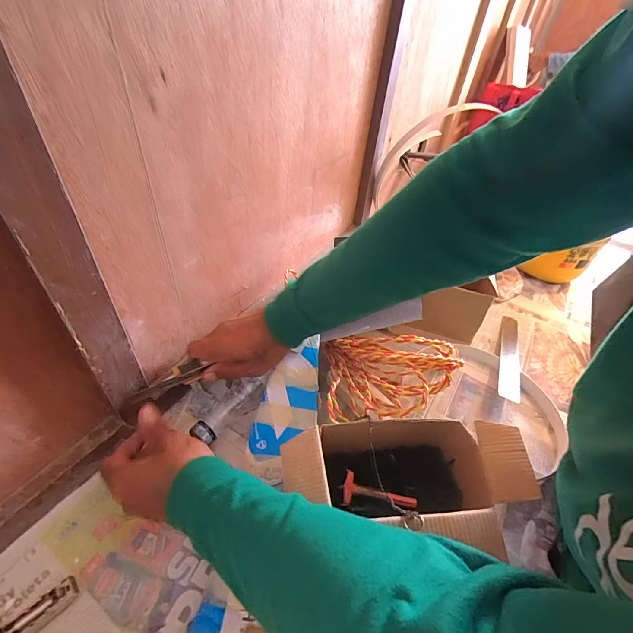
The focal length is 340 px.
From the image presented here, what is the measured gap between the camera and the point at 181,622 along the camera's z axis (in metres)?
0.298

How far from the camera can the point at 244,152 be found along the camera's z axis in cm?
39.1

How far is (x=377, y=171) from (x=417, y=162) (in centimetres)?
28.6

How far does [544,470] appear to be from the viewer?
1.427ft

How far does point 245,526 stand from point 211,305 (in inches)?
11.47

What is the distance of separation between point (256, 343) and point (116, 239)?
17.2cm

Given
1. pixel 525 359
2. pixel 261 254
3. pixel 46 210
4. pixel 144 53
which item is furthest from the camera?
pixel 525 359

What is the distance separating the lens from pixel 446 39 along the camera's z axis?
0.741m

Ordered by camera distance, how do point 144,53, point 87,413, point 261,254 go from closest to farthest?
1. point 144,53
2. point 87,413
3. point 261,254

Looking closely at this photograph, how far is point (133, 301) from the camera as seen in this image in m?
0.352

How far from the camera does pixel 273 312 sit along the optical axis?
386 millimetres

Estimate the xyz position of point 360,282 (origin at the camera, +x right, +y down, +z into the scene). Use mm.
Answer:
(45, -36, 354)

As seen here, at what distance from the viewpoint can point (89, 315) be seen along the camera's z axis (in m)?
0.293

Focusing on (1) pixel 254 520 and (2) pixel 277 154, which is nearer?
(1) pixel 254 520

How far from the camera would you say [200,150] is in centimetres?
34.4

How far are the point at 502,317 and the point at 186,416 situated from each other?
568 mm

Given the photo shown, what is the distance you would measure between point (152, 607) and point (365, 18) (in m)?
0.708

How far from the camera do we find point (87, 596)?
1.003 feet

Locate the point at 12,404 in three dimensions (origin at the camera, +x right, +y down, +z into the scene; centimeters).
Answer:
(-25.9, 7.5, 29.1)

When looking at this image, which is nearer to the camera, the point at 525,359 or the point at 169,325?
the point at 169,325

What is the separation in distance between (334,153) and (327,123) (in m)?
0.060

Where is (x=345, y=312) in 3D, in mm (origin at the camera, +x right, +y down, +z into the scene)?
(32, -5, 376)

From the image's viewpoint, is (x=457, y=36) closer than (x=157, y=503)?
No
